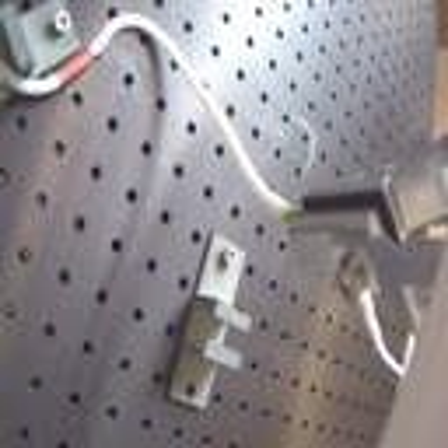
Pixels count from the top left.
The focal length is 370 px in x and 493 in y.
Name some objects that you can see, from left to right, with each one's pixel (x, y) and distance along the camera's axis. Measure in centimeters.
1. metal bracket: [40, 40], 18.0 cm
2. grey metal block: [47, 47], 18.3 cm
3. metal bracket: [201, 351], 21.9 cm

